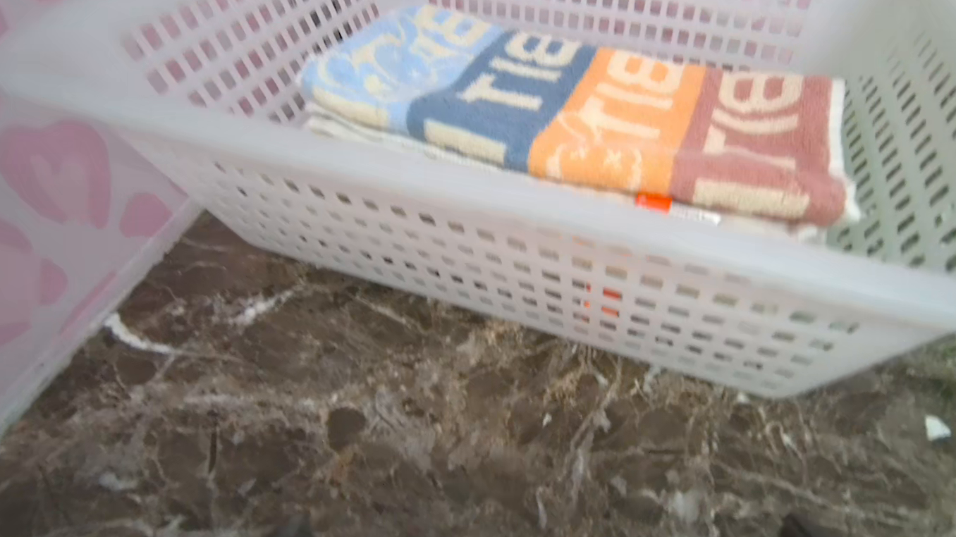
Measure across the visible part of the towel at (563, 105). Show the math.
True span ≈ 25.5 cm
Edge pixels: (311, 60), (841, 156)
Span in pixels = √((841 - 311)² + (156 - 60)²) = 539 px
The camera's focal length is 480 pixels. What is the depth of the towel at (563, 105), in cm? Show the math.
Distance = focal length × true span / span in pixels = 480 × 25.5 / 539 = 22.7 cm
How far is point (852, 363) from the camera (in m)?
0.147
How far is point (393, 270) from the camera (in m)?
0.208
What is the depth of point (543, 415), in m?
0.195
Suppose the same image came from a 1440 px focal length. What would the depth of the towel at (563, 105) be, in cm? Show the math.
Distance = focal length × true span / span in pixels = 1440 × 25.5 / 539 = 68.1 cm
